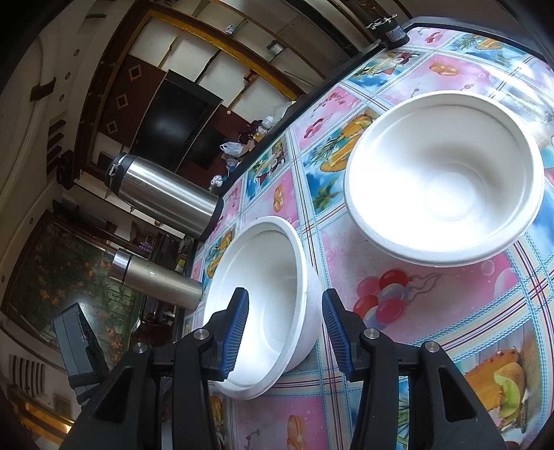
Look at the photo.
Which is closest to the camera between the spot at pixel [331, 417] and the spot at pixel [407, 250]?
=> The spot at pixel [407, 250] is closest.
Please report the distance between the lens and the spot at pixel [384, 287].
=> About 0.130 m from the camera.
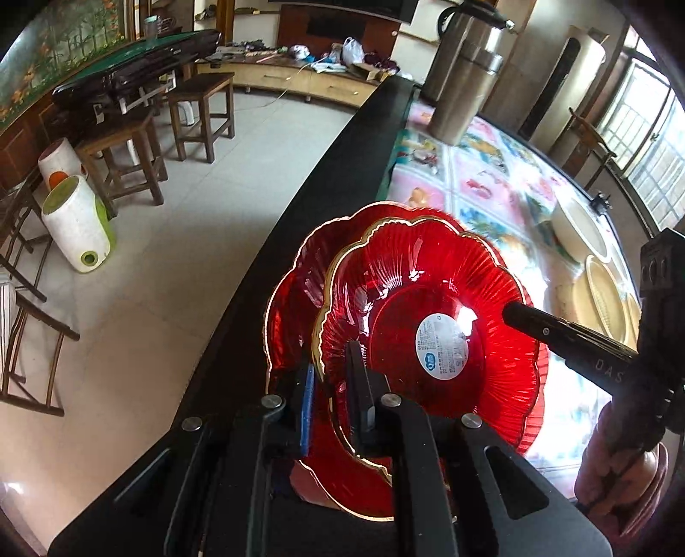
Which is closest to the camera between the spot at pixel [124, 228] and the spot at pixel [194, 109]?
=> The spot at pixel [124, 228] is closest.
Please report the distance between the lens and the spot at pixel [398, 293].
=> About 0.161 m from the camera.
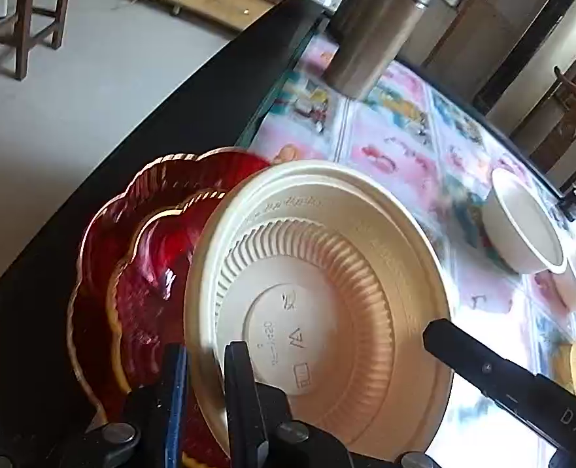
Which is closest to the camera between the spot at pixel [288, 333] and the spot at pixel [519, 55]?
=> The spot at pixel [288, 333] is closest.
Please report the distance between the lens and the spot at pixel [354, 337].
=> About 0.201 m from the camera.
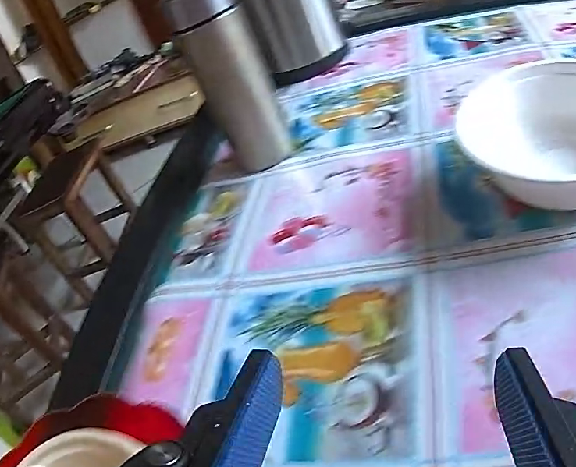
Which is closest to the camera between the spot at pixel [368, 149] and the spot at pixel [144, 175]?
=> The spot at pixel [368, 149] is closest.
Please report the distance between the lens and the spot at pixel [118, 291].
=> About 0.407 m from the camera.
